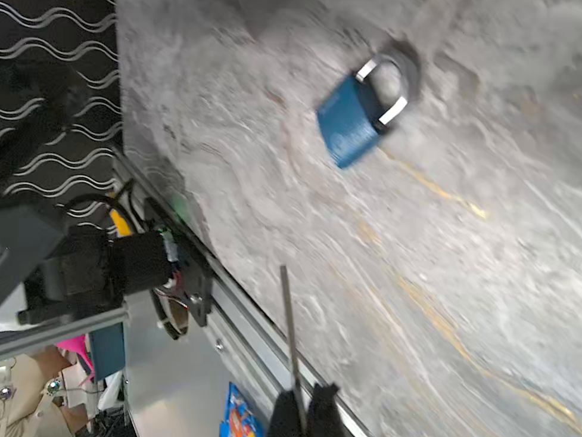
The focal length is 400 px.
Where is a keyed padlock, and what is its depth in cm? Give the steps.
Location: (353, 118)
Edges: (326, 145), (412, 59)
Size in the image = sqrt((412 - 326)^2 + (145 - 59)^2) = 122 px
True size: about 6.1 cm
Distance from the camera = focal length * true size / size in the image = 400 * 6.1 / 122 = 20.0 cm
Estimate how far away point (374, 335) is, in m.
0.230
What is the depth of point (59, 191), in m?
0.667
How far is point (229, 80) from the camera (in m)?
0.330
